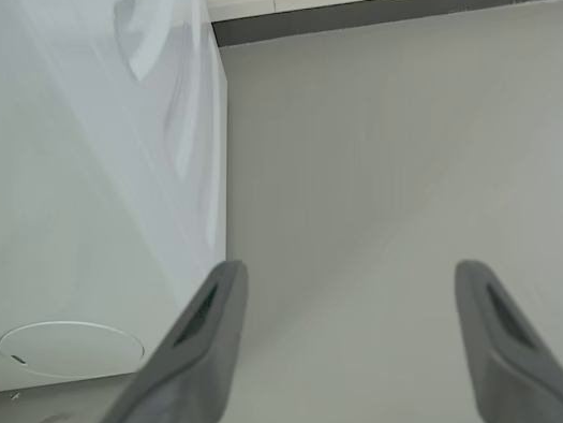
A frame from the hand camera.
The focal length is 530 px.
How far away from the viewer does the round cover at pixel (71, 350) sit? (Unit: m)
It's about 0.48 metres away.

From where this photo was taken, how far away is the dark skirting at pixel (409, 0)? (Unit: m)
The dark skirting at pixel (409, 0) sits about 0.89 metres away.

Give an estimate of the distance between the dark skirting at pixel (409, 0) and the spot at pixel (224, 238). (Unit: m)
My estimate is 0.53 metres.

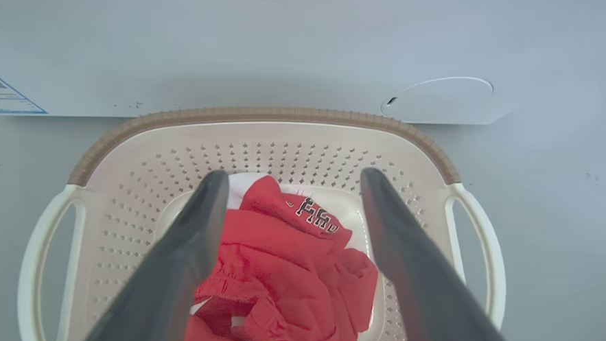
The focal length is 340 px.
How far away from the viewer does the clothes at pixel (277, 292) sit? (Unit: m)
It's about 0.29 metres away.

From where this photo was taken, how far away is the spot at pixel (103, 40)? (Unit: m)
The spot at pixel (103, 40) sits about 0.26 metres away.

Give an estimate of the distance between the spot at pixel (521, 304) and the spot at pixel (108, 149). (Unit: m)
My estimate is 0.48 metres.

